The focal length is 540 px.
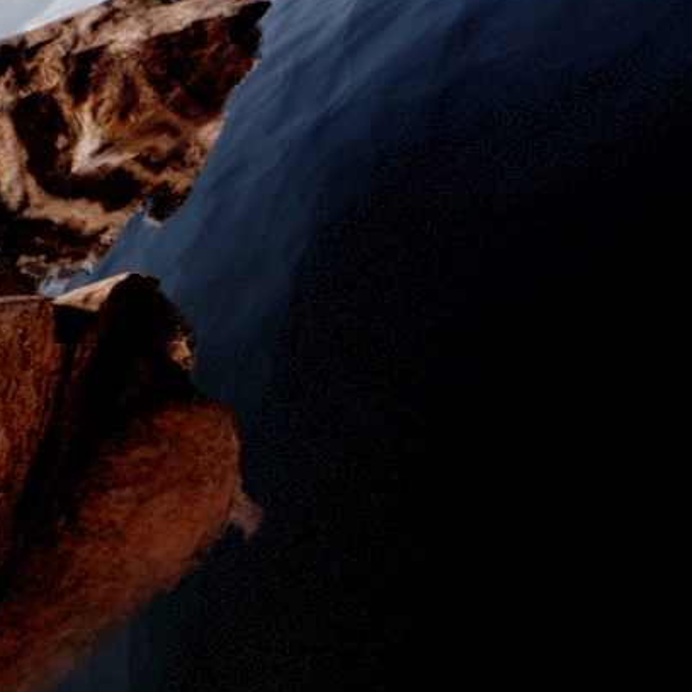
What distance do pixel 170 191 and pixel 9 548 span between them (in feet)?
63.0

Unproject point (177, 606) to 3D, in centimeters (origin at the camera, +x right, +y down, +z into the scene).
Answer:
(-396, 618, 1414)

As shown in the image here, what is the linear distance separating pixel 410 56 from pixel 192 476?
18.9m

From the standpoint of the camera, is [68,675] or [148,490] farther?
[148,490]

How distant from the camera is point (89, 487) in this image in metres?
19.4

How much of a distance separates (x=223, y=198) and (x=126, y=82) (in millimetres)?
23867

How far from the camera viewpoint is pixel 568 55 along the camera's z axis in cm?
1631

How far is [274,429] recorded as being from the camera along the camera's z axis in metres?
15.4

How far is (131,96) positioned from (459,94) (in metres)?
33.3

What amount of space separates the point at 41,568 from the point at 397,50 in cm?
2411

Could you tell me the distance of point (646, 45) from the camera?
14.4m

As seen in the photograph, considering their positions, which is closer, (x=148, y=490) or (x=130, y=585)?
(x=130, y=585)

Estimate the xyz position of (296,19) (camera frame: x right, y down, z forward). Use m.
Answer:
(-3.24, -22.03, 35.38)

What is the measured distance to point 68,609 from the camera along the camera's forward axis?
16590 mm

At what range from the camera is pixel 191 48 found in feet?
134

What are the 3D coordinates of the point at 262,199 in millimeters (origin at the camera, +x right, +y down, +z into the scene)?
(-3511, -6397, 23512)

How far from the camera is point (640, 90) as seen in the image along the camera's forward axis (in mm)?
13655

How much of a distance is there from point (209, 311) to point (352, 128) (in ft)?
31.3

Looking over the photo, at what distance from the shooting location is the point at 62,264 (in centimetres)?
3451

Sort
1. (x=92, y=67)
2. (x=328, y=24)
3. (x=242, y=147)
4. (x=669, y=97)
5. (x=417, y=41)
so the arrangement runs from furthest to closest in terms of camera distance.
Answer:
(x=92, y=67)
(x=328, y=24)
(x=242, y=147)
(x=417, y=41)
(x=669, y=97)

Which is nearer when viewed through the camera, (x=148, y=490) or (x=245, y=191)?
(x=148, y=490)

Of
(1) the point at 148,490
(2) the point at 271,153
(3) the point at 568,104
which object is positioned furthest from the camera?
(2) the point at 271,153

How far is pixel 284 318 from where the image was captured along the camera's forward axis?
58.5ft
